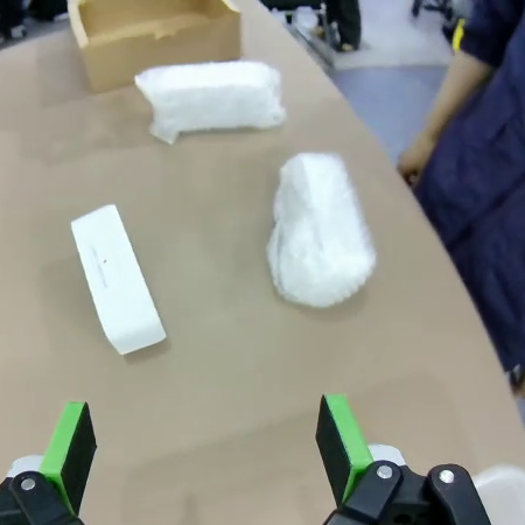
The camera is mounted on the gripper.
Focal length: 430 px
the bare clock aperture needed ... 4.7 cm
the bare clock-the wrapped clocks closer to camera ... the bare clock
the bare clock long side ... 13.8 cm
